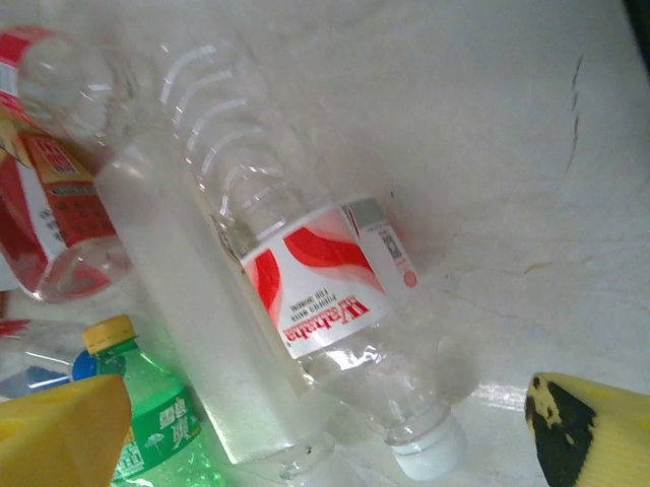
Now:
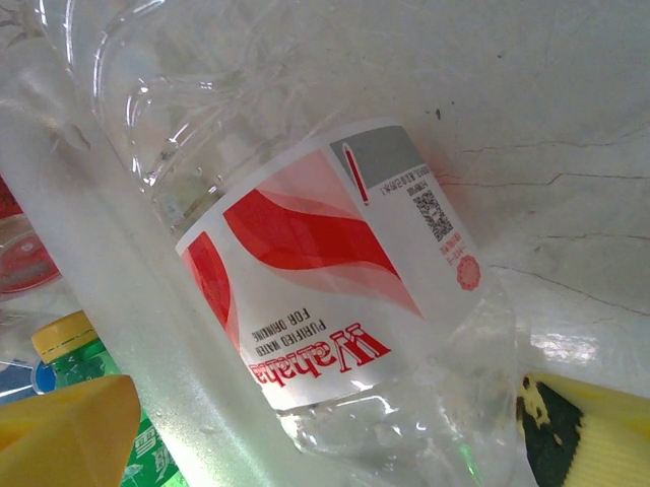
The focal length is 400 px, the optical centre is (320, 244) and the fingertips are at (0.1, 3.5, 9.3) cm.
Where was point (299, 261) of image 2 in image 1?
[323, 263]
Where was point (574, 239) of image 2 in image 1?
[466, 271]
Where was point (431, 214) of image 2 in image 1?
[390, 246]
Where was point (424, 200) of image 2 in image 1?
[387, 239]
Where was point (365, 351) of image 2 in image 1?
[356, 311]
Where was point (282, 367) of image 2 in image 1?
[307, 326]
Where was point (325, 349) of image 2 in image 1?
[335, 311]
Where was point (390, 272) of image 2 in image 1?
[369, 270]
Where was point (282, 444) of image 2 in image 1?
[294, 387]
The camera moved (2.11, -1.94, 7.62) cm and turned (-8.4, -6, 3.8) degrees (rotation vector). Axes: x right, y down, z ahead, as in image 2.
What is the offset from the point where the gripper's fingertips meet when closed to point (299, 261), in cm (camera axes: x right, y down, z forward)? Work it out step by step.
Same point in image 1: (323, 263)
Lens distortion: small
With the camera's turn undone = (323, 263) rotated by (8.4, 6, -3.8) degrees = (365, 202)
Disparity in x = 365 − 299 = 66 px
Pixels from centre = 365 − 320 = 45 px
Depth = (focal length × move right − pixels from centre × move ahead) / disparity = (400 × 2.11 − 45 × 7.62) / 66 = (844 − 342.9) / 66 = 501.1 / 66 = 7.6 cm
Right of the camera = (x − centre x) × depth / focal length = (299 − 320) × 7.6 / 400 = -0.4 cm
Down from the camera = (y − centre y) × depth / focal length = (261 − 244) × 7.6 / 400 = 0.3 cm
From the fingertips = (right, down, depth) − fingertips = (-0.4, 0.3, 7.6) − (0.1, 3.5, 9.3) = (-0.5, -3.2, -1.7) cm
Would the fingertips close on that exact spot? no
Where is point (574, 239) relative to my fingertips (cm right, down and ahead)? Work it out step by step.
Same point in image 1: (466, 271)
Lens distortion: small
With the camera's turn undone = (466, 271) rotated by (8.4, 6, -3.8) degrees = (516, 200)
Disparity in x = 516 − 574 = -58 px
Pixels from centre = 516 − 320 = 196 px
Depth = (focal length × move right − pixels from centre × move ahead) / disparity = (400 × 2.11 − 196 × 7.62) / (-58) = (844 − 1493.52) / (-58) = -649.52 / (-58) = 11.2 cm
Right of the camera = (x − centre x) × depth / focal length = (574 − 320) × 11.2 / 400 = 7.1 cm
Down from the camera = (y − centre y) × depth / focal length = (239 − 244) × 11.2 / 400 = -0.1 cm
From the fingertips = (right, down, depth) − fingertips = (7.1, -0.1, 11.2) − (0.1, 3.5, 9.3) = (7.0, -3.6, 1.9) cm
Would the fingertips close on that exact spot? no
